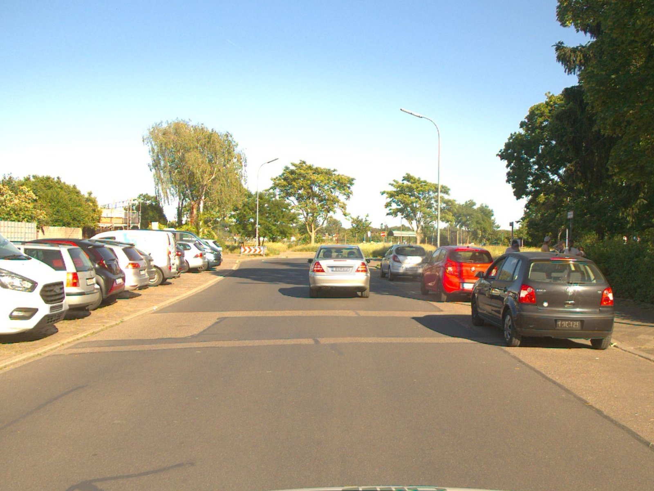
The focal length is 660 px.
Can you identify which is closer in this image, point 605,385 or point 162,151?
point 605,385

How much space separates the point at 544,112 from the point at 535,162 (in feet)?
21.1

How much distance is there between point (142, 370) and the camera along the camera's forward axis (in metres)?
8.45

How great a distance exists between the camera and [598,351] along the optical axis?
10.0 meters

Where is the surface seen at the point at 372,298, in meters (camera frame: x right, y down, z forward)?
(1.27, 1.42, 18.39)

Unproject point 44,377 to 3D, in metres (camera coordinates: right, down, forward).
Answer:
(-3.45, 1.54, 8.26)

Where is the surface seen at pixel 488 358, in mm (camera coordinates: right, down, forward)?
(2289, 1529, 9286)

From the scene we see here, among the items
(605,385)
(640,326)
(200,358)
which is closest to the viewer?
(605,385)

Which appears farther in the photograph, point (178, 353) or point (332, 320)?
point (332, 320)

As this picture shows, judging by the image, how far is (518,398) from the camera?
6.73m

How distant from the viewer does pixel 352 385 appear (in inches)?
289

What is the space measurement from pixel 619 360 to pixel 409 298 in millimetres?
9646

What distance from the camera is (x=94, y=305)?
13470 mm

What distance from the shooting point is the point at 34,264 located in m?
11.3

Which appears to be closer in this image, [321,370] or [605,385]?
[605,385]

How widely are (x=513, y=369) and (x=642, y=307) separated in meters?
8.84

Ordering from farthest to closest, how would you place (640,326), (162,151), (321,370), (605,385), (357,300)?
1. (162,151)
2. (357,300)
3. (640,326)
4. (321,370)
5. (605,385)

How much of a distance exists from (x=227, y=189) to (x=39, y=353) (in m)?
51.2

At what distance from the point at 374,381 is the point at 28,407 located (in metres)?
3.61

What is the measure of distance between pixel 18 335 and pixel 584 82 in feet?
42.8

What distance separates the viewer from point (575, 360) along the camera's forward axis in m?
9.17

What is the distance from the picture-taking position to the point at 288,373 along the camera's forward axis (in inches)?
319

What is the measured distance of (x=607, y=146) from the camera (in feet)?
70.0
